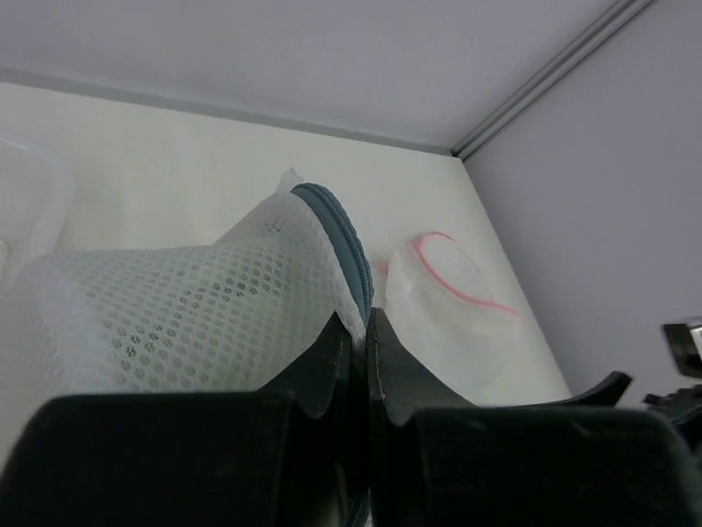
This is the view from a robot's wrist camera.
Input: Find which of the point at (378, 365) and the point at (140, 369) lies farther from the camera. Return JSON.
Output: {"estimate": "point at (140, 369)"}
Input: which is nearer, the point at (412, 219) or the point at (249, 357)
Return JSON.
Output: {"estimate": "point at (249, 357)"}
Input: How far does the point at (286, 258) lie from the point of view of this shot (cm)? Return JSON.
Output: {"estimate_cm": 19.0}
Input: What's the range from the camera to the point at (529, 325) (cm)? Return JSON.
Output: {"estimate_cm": 71.2}
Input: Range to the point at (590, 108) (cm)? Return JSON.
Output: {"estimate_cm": 68.6}
